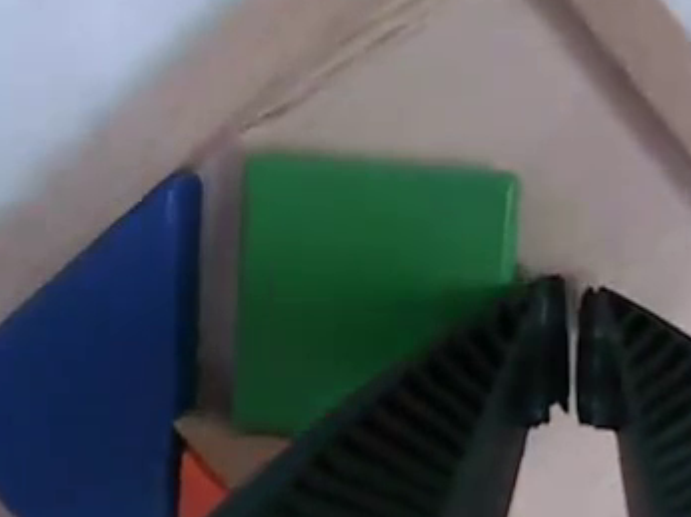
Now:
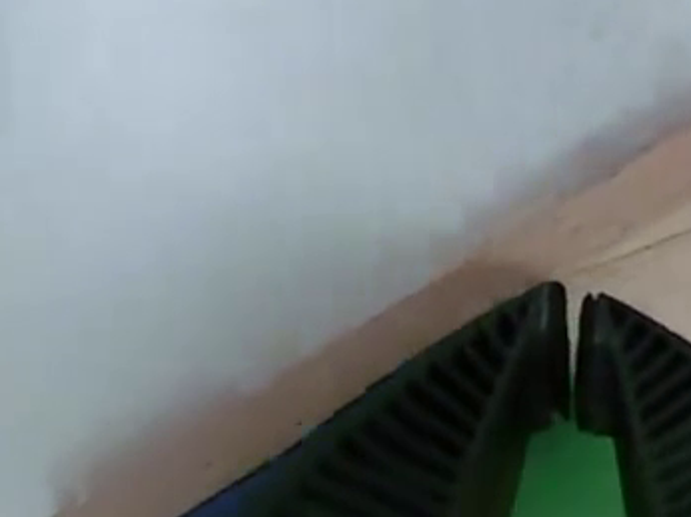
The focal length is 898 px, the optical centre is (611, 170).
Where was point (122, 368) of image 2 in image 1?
out of view
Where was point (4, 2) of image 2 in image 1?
out of view
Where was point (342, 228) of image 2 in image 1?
[83, 31]
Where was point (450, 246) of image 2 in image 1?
[207, 35]
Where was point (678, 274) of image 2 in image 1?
[467, 30]
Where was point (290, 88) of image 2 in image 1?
out of view
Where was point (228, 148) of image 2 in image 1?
out of view
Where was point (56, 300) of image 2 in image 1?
out of view
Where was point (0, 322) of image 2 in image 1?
out of view
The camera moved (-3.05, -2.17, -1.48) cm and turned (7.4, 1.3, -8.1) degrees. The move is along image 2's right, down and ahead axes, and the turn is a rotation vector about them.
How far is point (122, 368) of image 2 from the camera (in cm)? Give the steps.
Match in image 1: out of view, so can't triangulate
Depth by eye ≈ 13.4 cm
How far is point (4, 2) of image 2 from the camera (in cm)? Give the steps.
Match in image 1: out of view, so can't triangulate
Depth by eye ≈ 13.5 cm
